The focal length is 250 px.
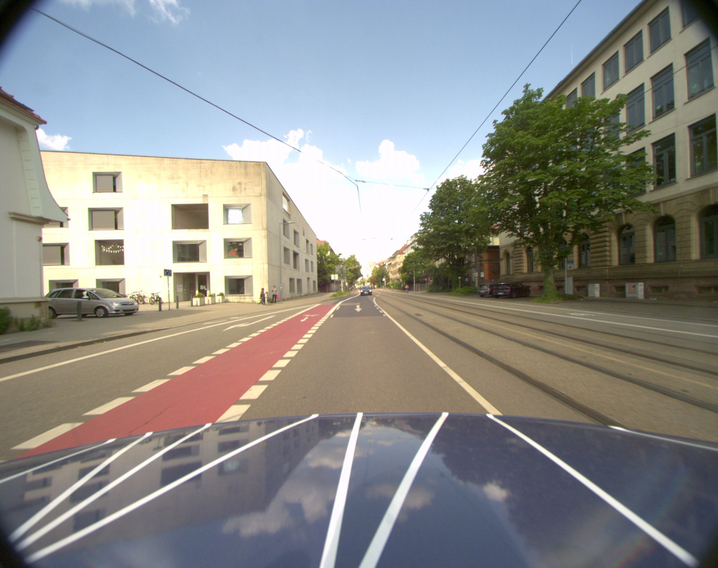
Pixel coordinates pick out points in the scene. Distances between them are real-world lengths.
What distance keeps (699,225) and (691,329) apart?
12.0 meters

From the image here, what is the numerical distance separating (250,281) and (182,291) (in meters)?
7.29

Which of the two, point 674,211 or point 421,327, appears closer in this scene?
point 421,327

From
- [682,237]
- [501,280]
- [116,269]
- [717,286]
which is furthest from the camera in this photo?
[501,280]

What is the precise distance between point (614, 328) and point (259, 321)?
14.2m

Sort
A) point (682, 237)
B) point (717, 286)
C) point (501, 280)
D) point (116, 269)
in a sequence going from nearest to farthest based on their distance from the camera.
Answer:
point (717, 286), point (682, 237), point (116, 269), point (501, 280)

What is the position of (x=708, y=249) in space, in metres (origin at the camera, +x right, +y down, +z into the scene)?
(20.59, -2.21, 14.93)

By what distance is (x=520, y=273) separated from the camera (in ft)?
97.8

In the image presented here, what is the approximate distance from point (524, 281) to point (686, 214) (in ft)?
47.5

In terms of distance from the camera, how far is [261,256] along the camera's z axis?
952 inches

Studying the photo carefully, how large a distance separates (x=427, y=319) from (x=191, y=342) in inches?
357

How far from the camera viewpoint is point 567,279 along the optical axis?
20113 millimetres

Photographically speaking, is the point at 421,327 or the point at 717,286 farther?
the point at 717,286

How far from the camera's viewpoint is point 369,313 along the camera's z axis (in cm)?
1462

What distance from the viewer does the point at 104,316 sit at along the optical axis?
12868 millimetres

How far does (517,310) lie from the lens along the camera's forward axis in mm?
14390

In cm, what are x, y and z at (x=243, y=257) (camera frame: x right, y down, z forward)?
(-1324, -332, 2850)

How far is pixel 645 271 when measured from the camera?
17.0 m

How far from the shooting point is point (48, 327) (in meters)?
9.88

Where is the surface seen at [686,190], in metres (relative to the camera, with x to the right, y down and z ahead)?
(19.15, -5.62, 14.80)

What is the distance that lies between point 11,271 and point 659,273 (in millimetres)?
32387

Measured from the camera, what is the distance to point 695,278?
1440 cm

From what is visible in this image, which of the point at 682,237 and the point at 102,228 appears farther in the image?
the point at 102,228
